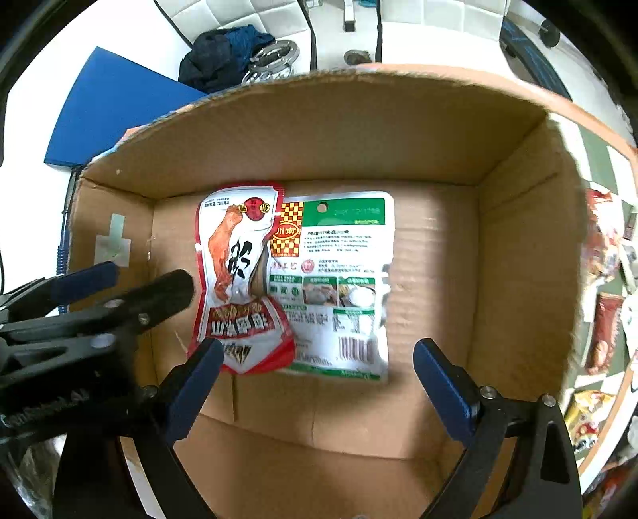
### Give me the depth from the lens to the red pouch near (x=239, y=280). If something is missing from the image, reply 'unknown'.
17.4 cm

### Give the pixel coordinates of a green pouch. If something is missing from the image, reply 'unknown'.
(x=339, y=288)

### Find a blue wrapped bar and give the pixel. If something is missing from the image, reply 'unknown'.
unknown

